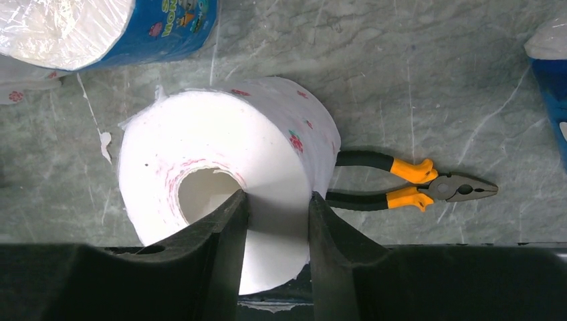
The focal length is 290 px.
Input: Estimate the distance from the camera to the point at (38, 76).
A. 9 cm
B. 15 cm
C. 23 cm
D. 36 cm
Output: C
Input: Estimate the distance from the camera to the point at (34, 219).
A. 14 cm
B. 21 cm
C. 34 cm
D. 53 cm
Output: C
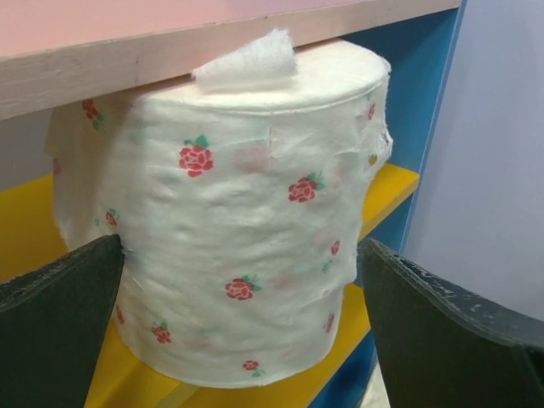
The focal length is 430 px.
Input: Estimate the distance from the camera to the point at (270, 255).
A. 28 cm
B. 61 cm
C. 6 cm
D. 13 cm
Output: D
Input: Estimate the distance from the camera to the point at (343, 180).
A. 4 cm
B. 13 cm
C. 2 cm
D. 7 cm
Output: B
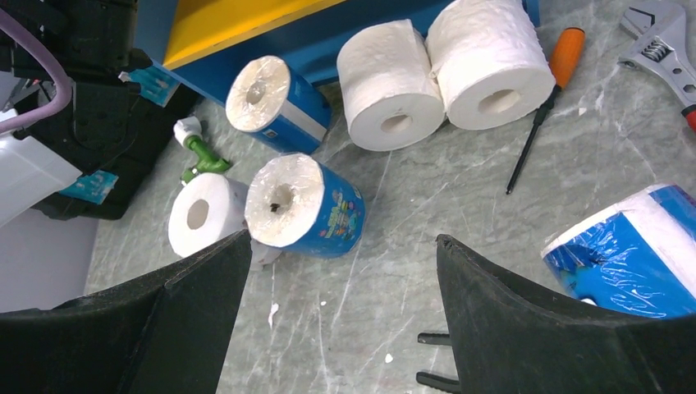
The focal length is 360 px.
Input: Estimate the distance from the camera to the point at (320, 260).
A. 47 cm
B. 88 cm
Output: A
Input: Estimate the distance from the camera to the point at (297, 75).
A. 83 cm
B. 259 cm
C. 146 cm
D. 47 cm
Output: D
